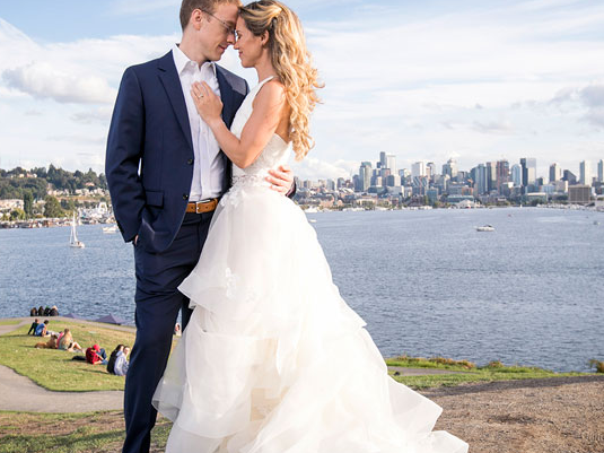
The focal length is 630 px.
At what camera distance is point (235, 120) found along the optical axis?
3773 mm

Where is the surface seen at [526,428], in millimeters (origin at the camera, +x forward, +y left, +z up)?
(5037, -1795, -1618)

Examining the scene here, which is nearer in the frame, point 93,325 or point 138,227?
point 138,227

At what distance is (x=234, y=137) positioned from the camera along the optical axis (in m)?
3.63

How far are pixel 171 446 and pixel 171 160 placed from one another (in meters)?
1.67

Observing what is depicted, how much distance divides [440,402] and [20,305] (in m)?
54.5

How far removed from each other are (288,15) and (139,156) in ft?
3.95

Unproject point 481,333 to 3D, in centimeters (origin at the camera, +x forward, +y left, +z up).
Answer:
(3744, -1064, -637)

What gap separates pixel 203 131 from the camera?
12.5ft

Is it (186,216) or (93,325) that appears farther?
(93,325)

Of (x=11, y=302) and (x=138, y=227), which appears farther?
(x=11, y=302)

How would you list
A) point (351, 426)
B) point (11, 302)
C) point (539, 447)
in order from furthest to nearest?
point (11, 302)
point (539, 447)
point (351, 426)

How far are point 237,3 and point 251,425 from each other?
2.48 metres

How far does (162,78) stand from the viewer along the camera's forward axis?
12.3ft

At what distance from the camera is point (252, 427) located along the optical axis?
3510 mm

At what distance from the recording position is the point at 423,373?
1968 cm

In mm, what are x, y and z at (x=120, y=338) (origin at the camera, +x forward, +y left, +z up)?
(27277, 8029, -4927)

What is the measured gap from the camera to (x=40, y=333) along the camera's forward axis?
2501 centimetres

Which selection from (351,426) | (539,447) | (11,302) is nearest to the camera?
(351,426)

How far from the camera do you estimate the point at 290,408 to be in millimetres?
3338

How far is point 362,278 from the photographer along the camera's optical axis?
63.2m

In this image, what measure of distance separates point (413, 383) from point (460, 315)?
31.0 metres

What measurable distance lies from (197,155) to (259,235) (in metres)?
0.65
